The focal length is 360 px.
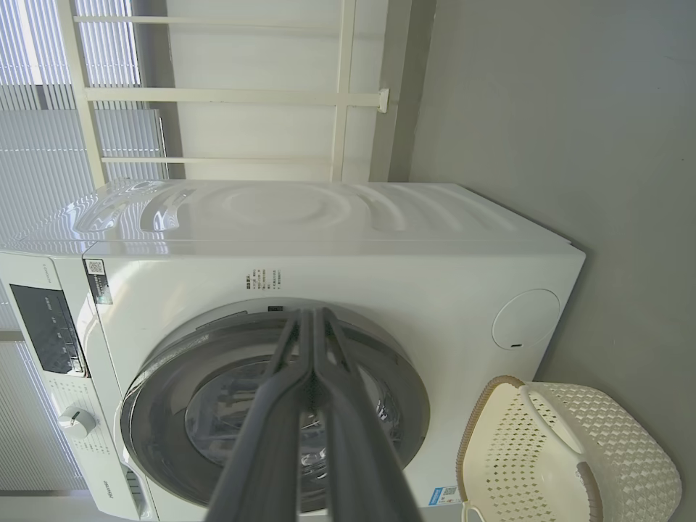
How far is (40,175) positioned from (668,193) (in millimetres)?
1492

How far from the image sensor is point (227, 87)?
3.280 feet

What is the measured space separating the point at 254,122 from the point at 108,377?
878mm

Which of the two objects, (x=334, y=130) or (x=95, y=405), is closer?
(x=95, y=405)

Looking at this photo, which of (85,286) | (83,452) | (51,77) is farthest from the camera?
(51,77)

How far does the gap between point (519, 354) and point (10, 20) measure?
1484mm

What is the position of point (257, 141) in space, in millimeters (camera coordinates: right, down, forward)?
(-286, -376, 1086)

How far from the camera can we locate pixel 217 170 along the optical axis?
3.555ft

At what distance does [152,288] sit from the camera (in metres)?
0.365

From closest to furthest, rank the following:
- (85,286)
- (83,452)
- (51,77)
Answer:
(85,286), (83,452), (51,77)

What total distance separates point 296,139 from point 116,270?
86.0 cm

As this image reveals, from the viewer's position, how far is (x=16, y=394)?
1.331 meters

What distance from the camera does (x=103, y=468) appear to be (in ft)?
1.457

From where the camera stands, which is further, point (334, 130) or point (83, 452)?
point (334, 130)

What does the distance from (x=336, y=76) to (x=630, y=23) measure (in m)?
0.779

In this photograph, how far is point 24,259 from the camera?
326mm

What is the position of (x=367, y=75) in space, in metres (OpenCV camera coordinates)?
(0.055, -0.568, 1.097)

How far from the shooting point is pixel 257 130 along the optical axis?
1070 millimetres

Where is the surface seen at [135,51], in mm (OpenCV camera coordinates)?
(-591, -586, 901)

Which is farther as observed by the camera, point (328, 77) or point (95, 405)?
point (328, 77)

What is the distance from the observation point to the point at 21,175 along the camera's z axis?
3.317 feet

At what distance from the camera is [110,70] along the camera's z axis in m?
0.909

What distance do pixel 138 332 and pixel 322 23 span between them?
0.993 metres
